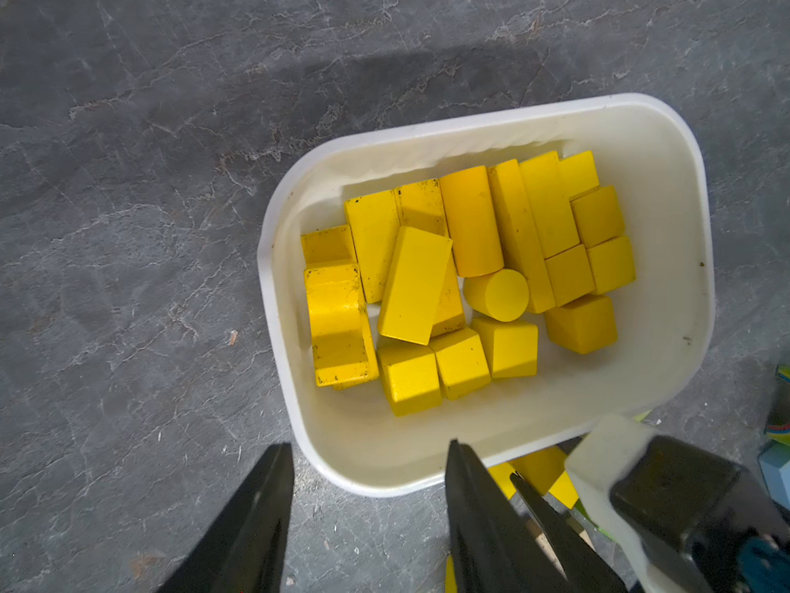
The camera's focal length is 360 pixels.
Operator: distance camera the white plastic tub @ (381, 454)
Answer in mm. Format: JSON
Robot: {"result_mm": 190}
Operator: How far are the tips of the gripper jaws from the blue block, in mm? Format: JSON
Robot: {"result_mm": 414}
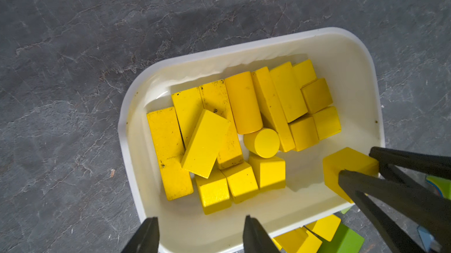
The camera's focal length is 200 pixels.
Operator: distance camera the green block @ (337, 252)
Answer in mm. Format: JSON
Robot: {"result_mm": 236}
Operator: How far are the tips of the gripper jaws from the white plastic tub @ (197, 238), in mm? Format: JSON
Robot: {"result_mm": 101}
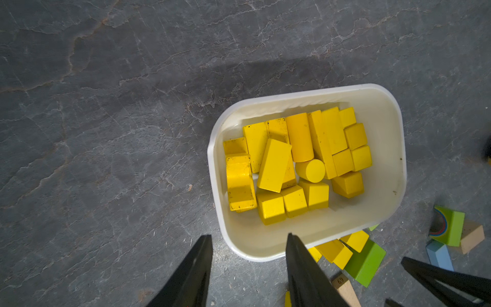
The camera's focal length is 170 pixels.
Operator: distance camera the blue block
Answer in mm. Format: JSON
Robot: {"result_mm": 312}
Operator: How far are the tips of the gripper jaws from the white plastic tub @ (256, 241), in mm? Format: JSON
Robot: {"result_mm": 119}
